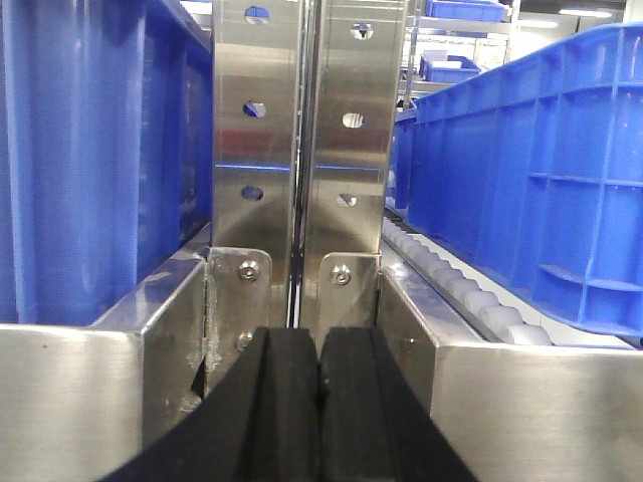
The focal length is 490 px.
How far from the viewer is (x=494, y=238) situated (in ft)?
1.270

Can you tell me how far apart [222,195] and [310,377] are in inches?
8.12

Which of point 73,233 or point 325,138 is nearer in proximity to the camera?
point 73,233

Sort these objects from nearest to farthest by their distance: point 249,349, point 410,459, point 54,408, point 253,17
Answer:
point 410,459, point 249,349, point 54,408, point 253,17

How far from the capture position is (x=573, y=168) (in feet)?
0.946

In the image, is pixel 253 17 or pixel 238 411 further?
pixel 253 17

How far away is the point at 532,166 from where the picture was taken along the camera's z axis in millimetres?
331

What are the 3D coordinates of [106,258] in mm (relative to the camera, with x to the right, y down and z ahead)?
(-97, 19, 241)

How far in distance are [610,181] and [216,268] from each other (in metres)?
0.224

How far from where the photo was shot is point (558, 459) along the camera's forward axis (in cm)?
19.4

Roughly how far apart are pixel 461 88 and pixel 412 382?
0.339m

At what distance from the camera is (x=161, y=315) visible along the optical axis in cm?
21.2

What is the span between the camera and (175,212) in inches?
13.38

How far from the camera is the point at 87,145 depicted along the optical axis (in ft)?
0.715

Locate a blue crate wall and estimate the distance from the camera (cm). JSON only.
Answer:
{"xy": [90, 152], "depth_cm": 22.0}

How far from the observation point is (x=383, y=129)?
11.10 inches

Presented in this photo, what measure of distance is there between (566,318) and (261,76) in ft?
0.725

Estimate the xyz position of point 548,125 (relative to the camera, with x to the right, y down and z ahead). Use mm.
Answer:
(152, -60, 314)
